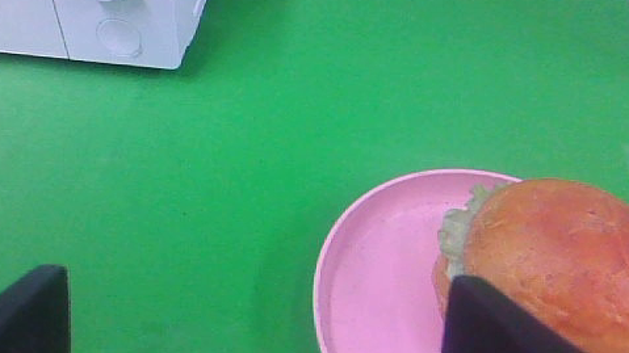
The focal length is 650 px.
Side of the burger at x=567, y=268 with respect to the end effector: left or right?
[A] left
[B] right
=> B
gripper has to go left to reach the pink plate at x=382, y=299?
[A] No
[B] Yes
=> A
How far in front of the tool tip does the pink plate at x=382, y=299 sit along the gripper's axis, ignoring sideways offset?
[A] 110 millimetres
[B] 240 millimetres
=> B
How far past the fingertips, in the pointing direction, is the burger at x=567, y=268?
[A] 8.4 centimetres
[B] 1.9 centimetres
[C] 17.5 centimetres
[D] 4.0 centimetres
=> C
